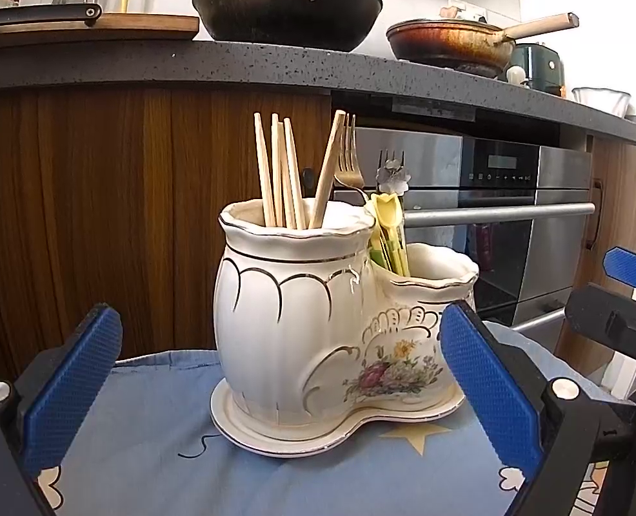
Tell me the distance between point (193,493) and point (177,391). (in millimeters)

95

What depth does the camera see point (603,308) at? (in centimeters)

11.4

